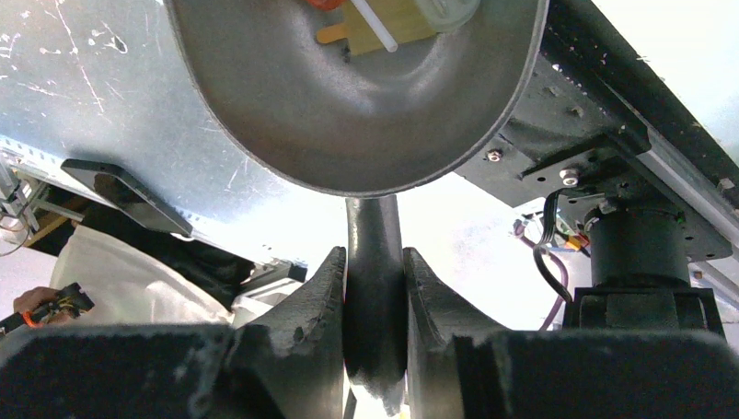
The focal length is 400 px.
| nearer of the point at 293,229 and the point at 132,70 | point at 132,70 |
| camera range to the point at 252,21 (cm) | 10.5 |
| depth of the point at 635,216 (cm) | 28.8 |
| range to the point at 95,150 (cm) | 43.3 |
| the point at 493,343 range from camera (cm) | 3.9 |
